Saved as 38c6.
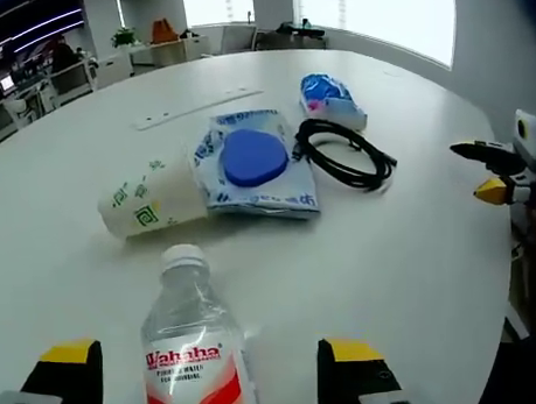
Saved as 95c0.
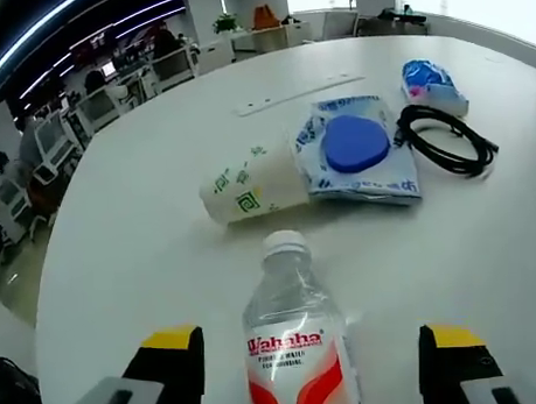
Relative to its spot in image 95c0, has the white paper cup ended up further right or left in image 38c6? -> left
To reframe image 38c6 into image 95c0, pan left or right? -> left
